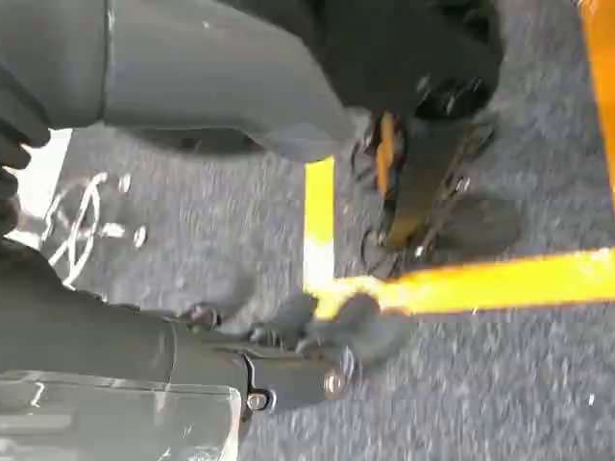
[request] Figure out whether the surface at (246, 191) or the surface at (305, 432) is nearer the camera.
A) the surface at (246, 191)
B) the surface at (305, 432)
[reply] B)
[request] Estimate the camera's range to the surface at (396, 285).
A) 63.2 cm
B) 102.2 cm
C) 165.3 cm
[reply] A)
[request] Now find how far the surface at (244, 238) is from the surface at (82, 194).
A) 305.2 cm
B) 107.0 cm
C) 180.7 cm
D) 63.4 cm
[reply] D)
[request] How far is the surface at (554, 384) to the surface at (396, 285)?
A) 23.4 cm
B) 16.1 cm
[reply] A)
